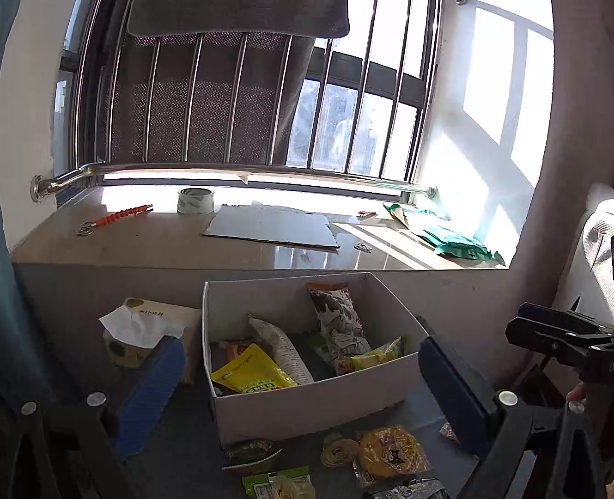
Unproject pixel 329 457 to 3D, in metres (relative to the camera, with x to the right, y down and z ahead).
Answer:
(0.027, 0.243, 0.268)

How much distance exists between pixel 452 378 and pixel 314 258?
45.0 cm

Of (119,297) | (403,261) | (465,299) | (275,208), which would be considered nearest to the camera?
(119,297)

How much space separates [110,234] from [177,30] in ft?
1.86

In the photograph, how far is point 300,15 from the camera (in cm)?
59.5

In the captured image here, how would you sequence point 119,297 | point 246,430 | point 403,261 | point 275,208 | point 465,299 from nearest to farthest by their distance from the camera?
point 246,430 < point 119,297 < point 403,261 < point 465,299 < point 275,208

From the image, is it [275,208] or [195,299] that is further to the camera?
[275,208]

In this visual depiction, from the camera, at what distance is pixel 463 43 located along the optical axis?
715 millimetres

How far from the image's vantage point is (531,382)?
3.406 feet

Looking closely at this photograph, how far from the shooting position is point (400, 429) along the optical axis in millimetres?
308

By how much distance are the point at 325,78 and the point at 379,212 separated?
463mm

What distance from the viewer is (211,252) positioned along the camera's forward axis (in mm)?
484

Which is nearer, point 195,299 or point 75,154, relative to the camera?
point 195,299

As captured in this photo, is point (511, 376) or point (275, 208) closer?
point (275, 208)

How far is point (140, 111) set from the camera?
64.9 centimetres

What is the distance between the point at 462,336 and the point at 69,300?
966 millimetres

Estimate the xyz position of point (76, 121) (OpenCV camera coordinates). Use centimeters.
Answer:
(-65.3, -37.0, 54.5)

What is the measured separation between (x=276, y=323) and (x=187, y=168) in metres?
0.55

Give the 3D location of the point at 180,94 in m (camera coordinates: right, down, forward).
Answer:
(-0.356, -0.441, 0.664)

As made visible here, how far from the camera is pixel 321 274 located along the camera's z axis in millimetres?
485

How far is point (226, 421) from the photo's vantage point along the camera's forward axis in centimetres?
24.0

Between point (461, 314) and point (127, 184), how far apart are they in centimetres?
111.2

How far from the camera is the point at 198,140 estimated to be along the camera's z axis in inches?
29.23
